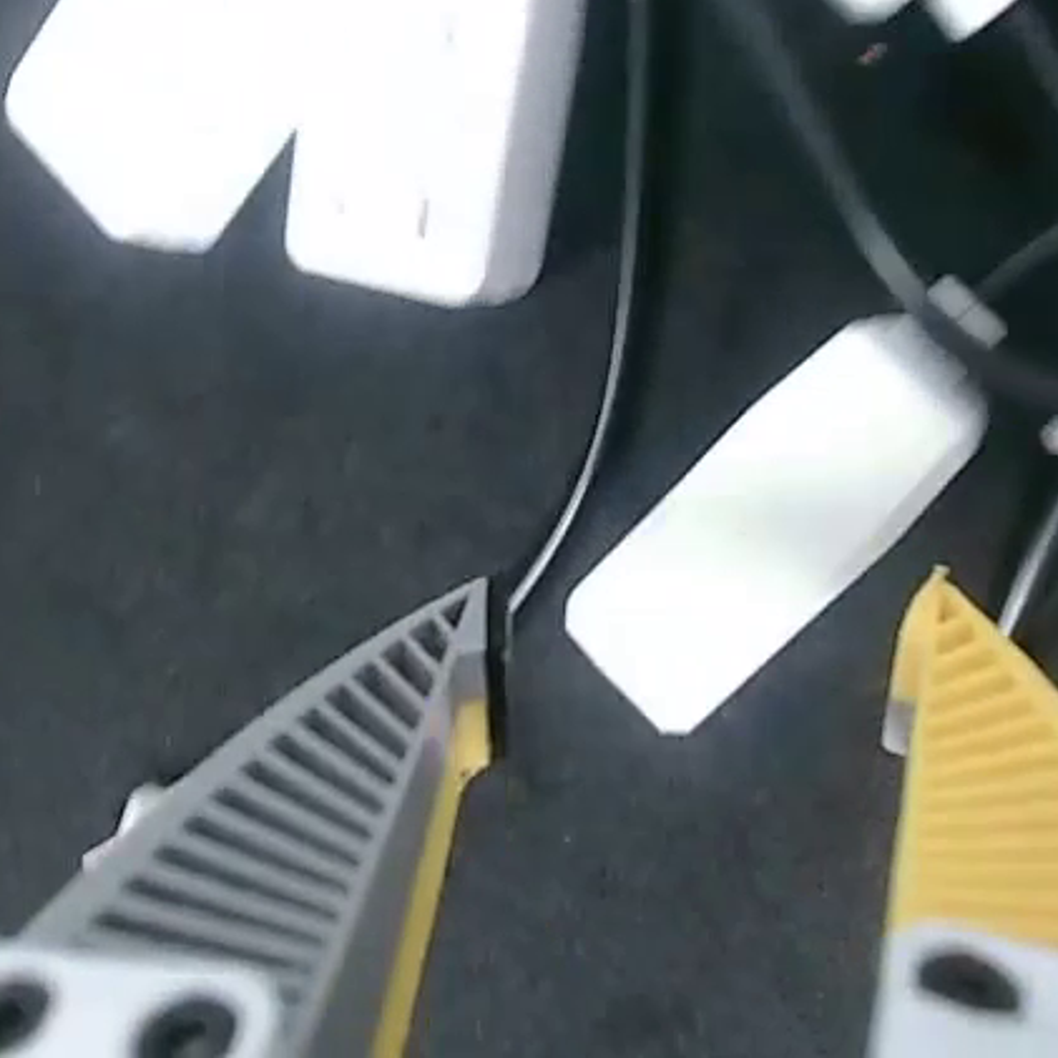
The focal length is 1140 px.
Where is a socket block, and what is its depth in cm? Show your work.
Position in the image: (772, 503)
Opposite edges: (613, 684), (944, 353)
Apparent size = sqrt((944 - 613)^2 + (684 - 353)^2) = 468 px
True size: about 5.3 cm
Depth = focal length * true size / apparent size = 1140 * 5.3 / 468 = 12.9 cm
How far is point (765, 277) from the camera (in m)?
0.148
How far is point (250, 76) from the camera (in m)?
0.148
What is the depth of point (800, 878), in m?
0.161
